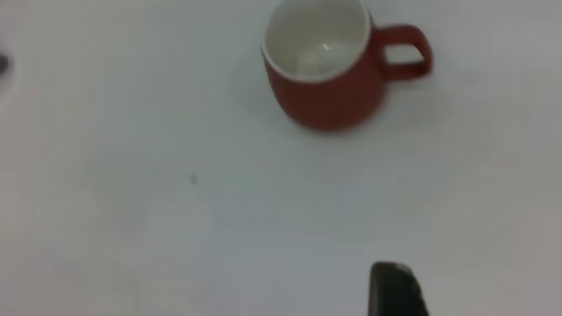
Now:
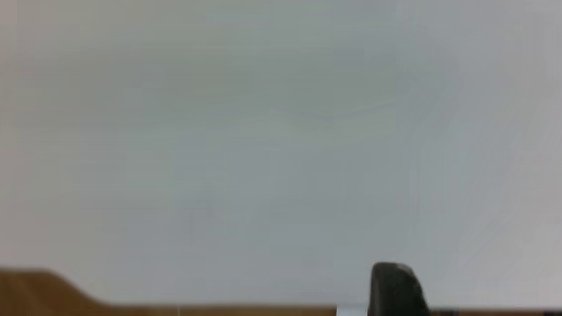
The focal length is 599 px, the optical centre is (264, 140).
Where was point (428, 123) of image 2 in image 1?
out of view
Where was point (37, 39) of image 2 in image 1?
[232, 246]
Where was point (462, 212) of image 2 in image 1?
out of view
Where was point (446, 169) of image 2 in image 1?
out of view
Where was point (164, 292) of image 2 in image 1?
out of view
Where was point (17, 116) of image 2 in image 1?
out of view
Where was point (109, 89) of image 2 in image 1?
[302, 314]
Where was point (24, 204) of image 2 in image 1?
out of view
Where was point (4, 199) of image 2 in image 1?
out of view
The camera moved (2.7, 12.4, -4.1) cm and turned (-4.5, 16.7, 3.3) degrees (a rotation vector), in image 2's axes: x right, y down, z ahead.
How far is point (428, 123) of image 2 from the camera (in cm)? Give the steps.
Same point in image 1: out of view, so can't triangulate
Estimated depth ≈ 43.0 cm
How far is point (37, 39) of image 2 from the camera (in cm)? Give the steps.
Same point in image 1: (232, 246)
Lens distortion: small
With the camera's turn undone = (232, 246) rotated by (4.5, -16.7, -3.3) degrees = (56, 210)
Shift in y = 210 - 39 = 171 px
Pixels from centre = 210 - 140 = 70 px
Depth = (focal length * move down - pixels from centre * move ahead) / shift = (599 * 12.4 - 70 * (-4.1)) / 171 = (7427.6 - (-287)) / 171 = 7714.6 / 171 = 45.1 cm
